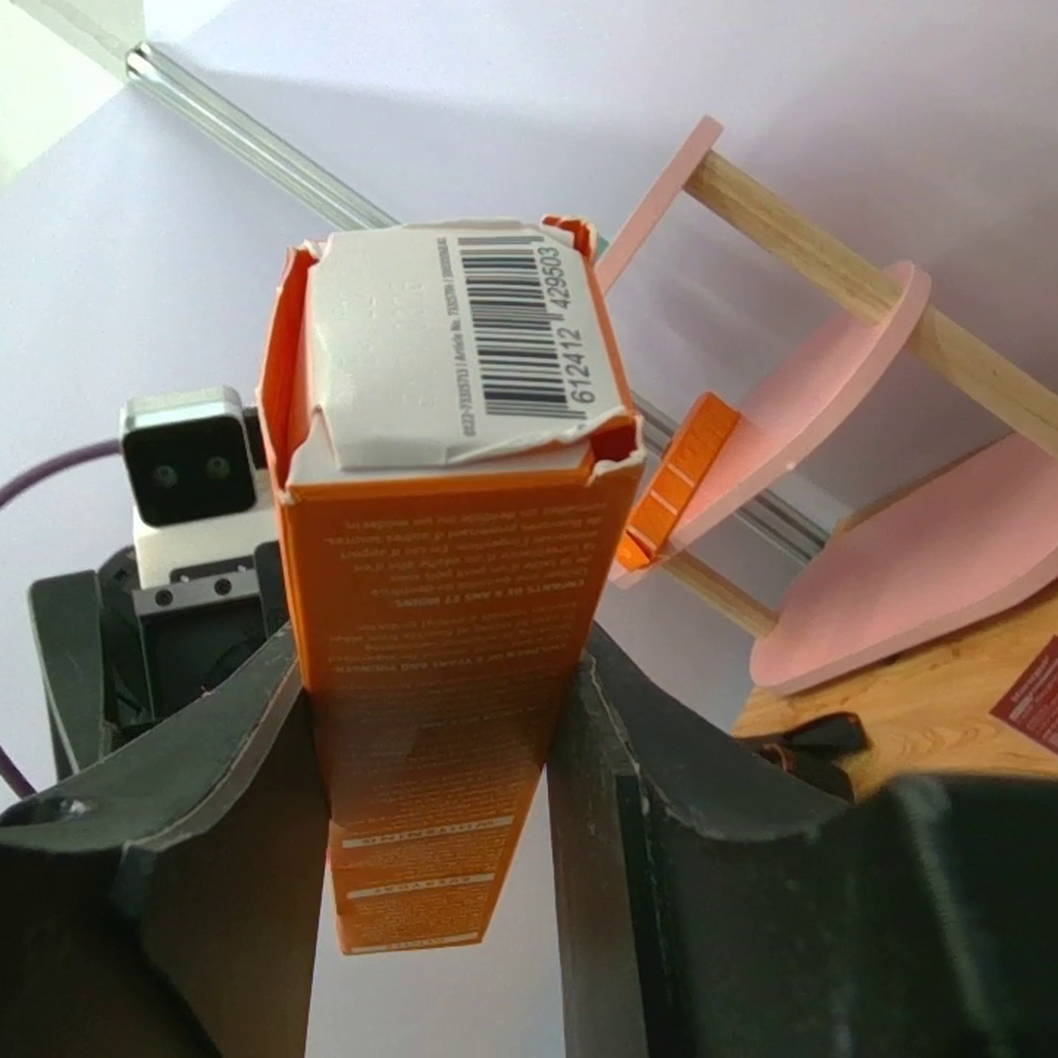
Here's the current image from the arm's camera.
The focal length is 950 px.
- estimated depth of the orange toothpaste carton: 0.095m.
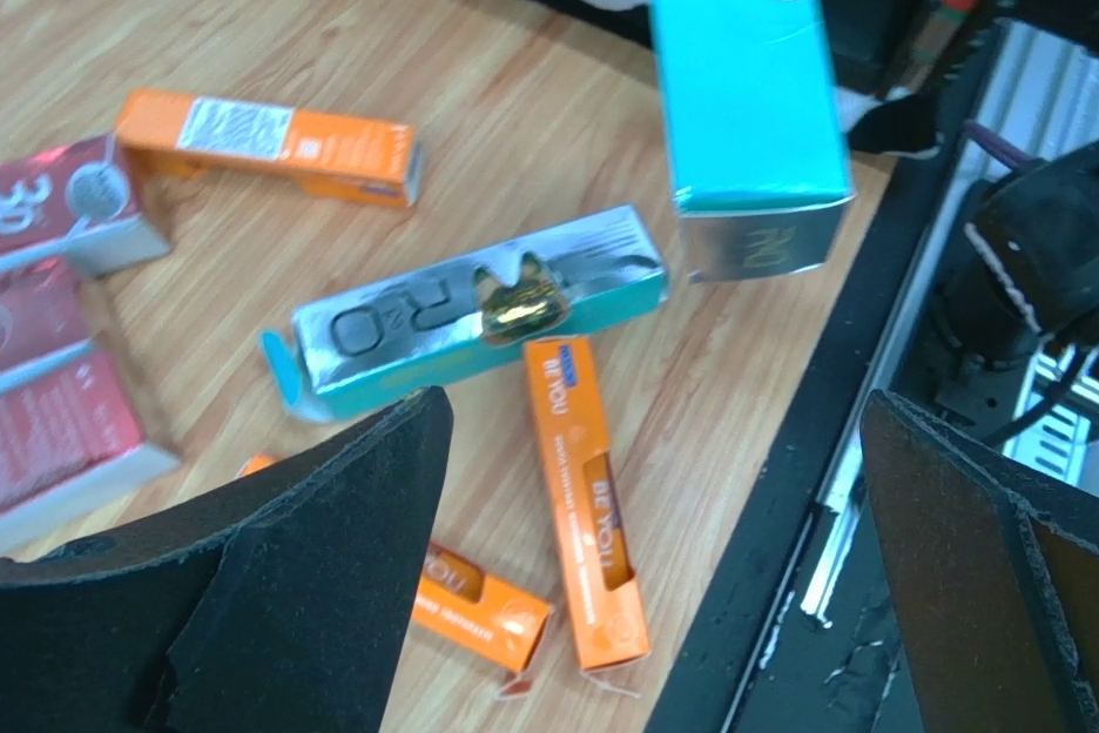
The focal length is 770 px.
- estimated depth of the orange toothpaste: 0.364m.
